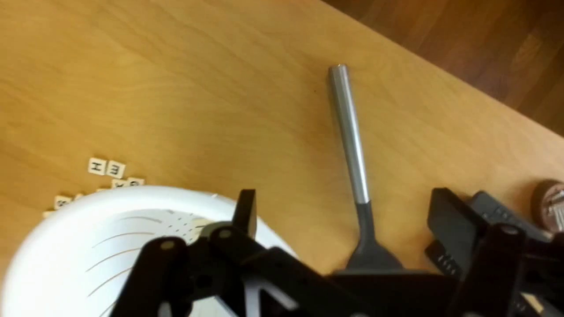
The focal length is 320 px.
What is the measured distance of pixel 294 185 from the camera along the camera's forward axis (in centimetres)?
39.7

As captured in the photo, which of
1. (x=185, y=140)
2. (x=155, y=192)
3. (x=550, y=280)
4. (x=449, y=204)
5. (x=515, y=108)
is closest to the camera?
(x=550, y=280)

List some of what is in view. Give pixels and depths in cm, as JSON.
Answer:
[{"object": "spatula", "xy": [352, 141], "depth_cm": 36.9}]

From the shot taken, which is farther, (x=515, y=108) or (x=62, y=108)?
(x=515, y=108)

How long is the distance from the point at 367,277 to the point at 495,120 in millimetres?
361

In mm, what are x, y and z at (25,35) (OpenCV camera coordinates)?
(-294, -143, 369)

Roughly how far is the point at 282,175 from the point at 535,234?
0.300 m

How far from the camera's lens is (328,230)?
0.408m

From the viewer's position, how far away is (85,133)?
15.47 inches

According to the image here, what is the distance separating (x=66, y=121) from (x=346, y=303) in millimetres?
428

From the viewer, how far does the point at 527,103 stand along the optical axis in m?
1.107

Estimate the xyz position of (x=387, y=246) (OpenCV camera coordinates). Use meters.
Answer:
(0.131, 0.108, 0.408)

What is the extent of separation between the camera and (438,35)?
1.061 metres

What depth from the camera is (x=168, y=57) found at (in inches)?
14.52

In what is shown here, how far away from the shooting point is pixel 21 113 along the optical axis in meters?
0.390

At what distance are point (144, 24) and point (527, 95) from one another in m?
1.230

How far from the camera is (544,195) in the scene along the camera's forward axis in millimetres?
372

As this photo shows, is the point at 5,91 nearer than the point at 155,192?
No
